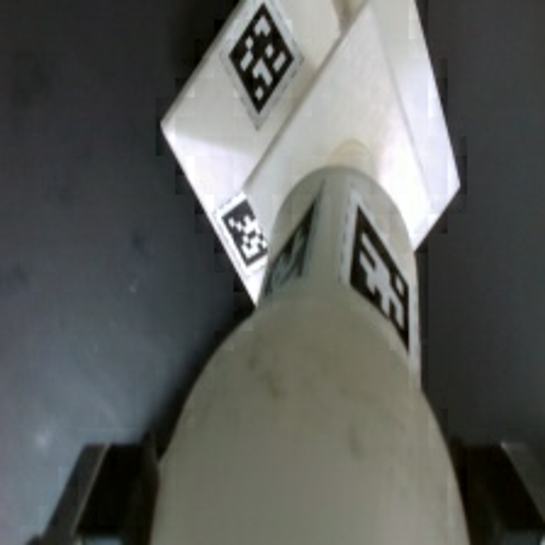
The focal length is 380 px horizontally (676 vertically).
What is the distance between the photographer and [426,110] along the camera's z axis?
0.182 metres

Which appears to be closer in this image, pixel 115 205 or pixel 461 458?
pixel 461 458

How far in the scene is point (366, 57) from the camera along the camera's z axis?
0.136 meters

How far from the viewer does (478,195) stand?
24.2 centimetres

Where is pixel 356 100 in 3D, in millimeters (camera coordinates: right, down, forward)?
(29, -34, 139)

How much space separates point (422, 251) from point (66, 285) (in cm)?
20.3

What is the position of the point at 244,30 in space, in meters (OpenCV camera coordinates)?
(-0.014, -0.060, 0.172)

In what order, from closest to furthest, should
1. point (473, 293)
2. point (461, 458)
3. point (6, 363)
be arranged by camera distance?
point (461, 458)
point (6, 363)
point (473, 293)

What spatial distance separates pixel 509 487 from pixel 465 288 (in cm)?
19.5

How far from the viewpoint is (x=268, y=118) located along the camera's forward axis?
172 mm

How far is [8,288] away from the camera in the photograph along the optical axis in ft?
0.614

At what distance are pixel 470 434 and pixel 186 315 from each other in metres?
0.223

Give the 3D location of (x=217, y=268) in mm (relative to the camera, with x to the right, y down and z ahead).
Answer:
(-32, 0, 212)

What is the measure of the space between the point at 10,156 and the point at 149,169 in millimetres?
59

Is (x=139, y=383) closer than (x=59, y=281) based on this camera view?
No

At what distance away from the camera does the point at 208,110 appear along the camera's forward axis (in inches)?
6.92

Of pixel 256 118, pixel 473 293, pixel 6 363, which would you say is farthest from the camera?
pixel 473 293

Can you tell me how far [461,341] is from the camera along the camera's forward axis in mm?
270

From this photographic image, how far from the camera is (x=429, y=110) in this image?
18.2cm

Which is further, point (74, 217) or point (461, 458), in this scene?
point (74, 217)

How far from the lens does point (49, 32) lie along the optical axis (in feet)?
0.542

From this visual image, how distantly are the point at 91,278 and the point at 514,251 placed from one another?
263 mm
